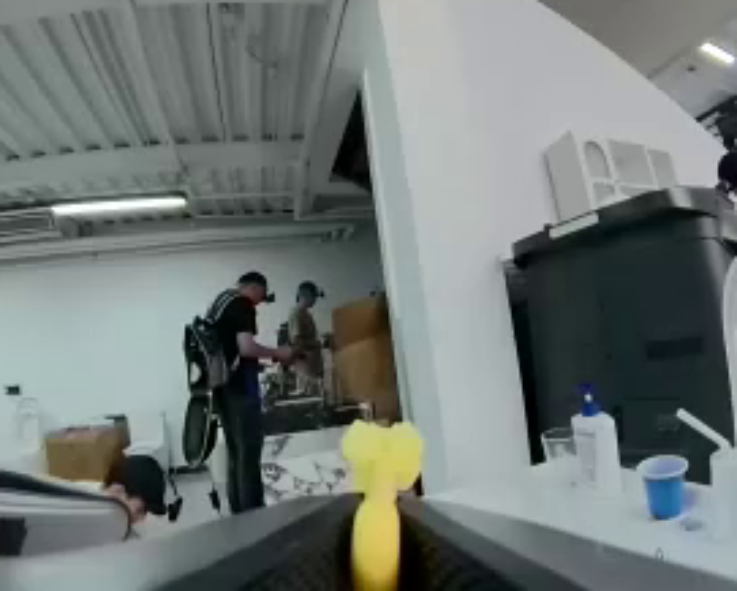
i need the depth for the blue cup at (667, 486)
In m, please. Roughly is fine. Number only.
0.47
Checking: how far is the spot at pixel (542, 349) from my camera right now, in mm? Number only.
1009
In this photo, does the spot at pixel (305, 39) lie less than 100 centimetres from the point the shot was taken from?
no
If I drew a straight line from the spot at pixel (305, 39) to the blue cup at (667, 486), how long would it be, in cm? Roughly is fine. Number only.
260
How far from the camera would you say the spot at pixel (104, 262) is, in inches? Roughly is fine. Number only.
154
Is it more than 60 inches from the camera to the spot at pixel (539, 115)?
yes
